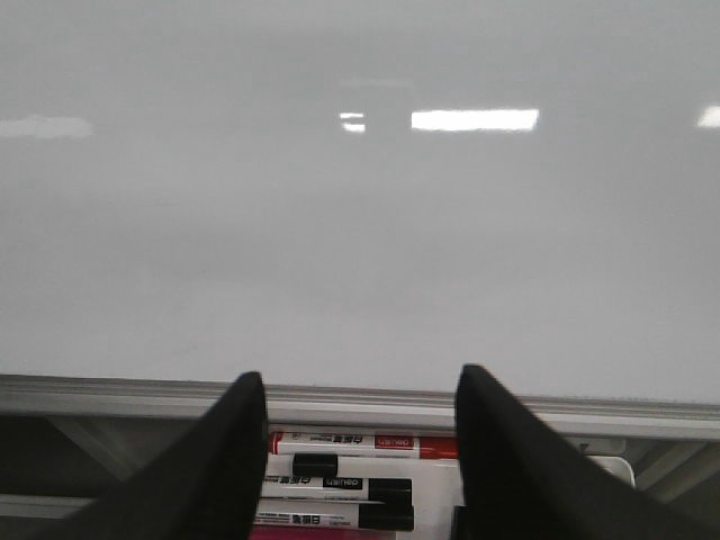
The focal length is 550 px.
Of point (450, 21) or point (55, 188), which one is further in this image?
point (55, 188)

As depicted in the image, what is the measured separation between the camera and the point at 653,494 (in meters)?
0.481

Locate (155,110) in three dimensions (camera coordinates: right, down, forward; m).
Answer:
(-0.089, -0.063, 0.236)

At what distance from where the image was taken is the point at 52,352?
10.83 inches

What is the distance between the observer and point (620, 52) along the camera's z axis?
0.219 meters

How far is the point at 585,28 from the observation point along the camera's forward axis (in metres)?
0.217

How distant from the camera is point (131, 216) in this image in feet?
0.825

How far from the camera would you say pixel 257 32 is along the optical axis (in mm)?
223

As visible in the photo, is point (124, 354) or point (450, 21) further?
point (124, 354)

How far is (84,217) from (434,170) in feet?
0.523

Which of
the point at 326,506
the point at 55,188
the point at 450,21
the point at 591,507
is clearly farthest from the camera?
the point at 326,506

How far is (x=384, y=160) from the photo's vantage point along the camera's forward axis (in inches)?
9.35

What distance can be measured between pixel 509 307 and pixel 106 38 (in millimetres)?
209

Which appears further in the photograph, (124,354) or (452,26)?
(124,354)

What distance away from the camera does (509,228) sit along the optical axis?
9.66 inches

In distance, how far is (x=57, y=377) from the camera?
0.279m

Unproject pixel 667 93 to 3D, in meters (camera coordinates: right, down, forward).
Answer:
(0.122, -0.066, 0.224)

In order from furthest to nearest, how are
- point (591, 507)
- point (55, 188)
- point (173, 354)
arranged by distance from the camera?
1. point (173, 354)
2. point (55, 188)
3. point (591, 507)

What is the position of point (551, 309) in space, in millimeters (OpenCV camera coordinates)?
(87, 24, 257)

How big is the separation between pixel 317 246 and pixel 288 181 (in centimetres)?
3.2

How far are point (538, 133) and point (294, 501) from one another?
0.980 ft

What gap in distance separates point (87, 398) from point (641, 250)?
0.893 feet

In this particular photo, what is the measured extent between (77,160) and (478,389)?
21.6 centimetres
